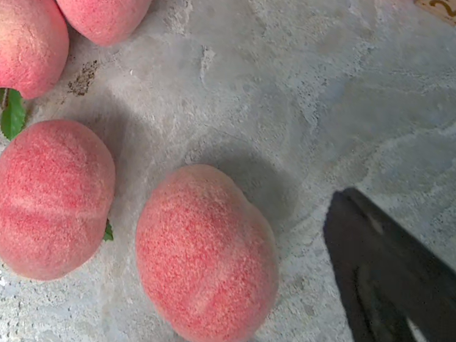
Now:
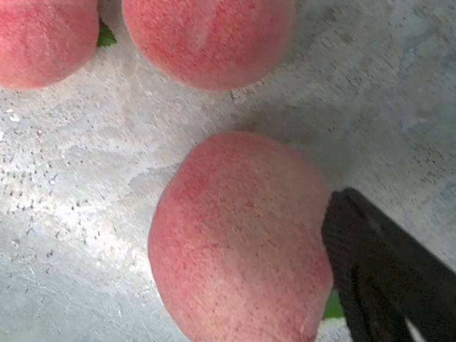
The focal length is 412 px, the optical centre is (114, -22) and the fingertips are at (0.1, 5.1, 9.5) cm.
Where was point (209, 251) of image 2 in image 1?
out of view
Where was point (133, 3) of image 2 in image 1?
[151, 248]
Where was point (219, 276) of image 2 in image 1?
out of view
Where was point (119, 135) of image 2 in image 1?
[93, 335]
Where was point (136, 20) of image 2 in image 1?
[149, 264]
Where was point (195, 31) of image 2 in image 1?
[197, 298]
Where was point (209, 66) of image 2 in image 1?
[200, 332]
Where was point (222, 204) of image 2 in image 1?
out of view
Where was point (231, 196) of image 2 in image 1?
out of view
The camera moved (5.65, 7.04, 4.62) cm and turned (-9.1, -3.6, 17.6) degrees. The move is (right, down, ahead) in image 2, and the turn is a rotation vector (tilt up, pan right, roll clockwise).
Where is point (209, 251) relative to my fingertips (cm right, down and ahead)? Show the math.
Same point in image 1: out of view, so can't triangulate
Depth by eye: about 14.7 cm
Right of the camera: about 3.4 cm
Down from the camera: about 9.1 cm
From the fingertips = (right, down, depth) - fingertips = (3.4, 9.1, 14.7) - (0.1, 5.1, 9.5) = (3.3, 4.0, 5.2) cm
Would the fingertips close on that exact spot? no
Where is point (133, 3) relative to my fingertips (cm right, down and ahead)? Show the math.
Same point in image 1: (151, 248)
Lens distortion: small, but non-square pixels can throw off triangulation
Depth by eye: about 17.8 cm
Right of the camera = (x - centre x) * depth / focal length = (133 - 114) * 17.8 / 412 = 0.8 cm
Down from the camera = (y - centre y) * depth / focal length = (3 - (-22)) * 17.8 / 412 = 1.1 cm
From the fingertips = (right, down, depth) - fingertips = (0.8, 1.1, 17.8) - (0.1, 5.1, 9.5) = (0.7, -4.0, 8.3) cm
Would the fingertips close on that exact spot? no
